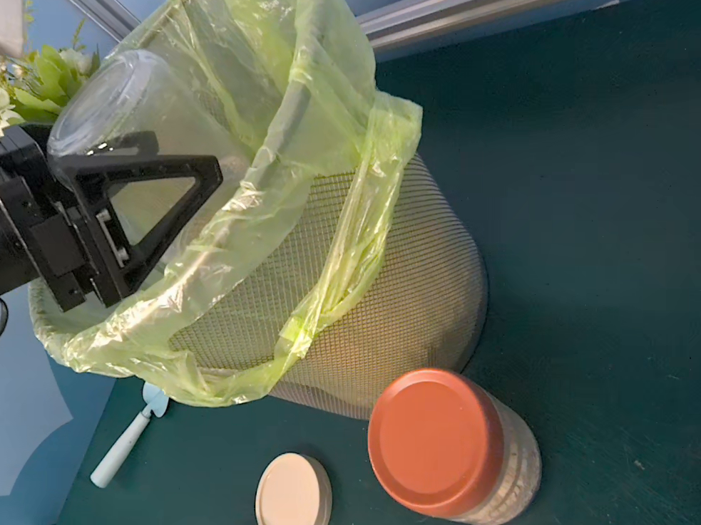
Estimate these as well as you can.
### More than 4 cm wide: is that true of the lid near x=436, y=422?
Yep.

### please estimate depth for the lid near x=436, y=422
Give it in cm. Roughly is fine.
29 cm.

